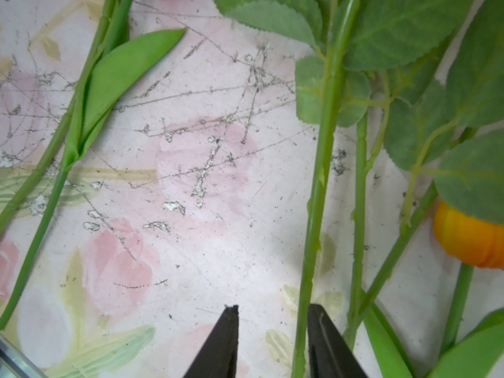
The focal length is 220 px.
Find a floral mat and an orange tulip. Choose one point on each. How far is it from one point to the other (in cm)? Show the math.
Floral mat: pixel (197, 238), depth: about 14.9 cm
Orange tulip: pixel (484, 241), depth: about 8.9 cm
Gap across the image: about 13.6 cm
Depth gap = 14.9 - 8.9 = 6.0 cm
Total distance = sqrt(gap across the image^2 + depth gap^2) = sqrt(13.6^2 + 6.0^2) = 14.9 cm
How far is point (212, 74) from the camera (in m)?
0.14
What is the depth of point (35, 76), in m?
0.17
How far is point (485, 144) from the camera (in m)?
0.09
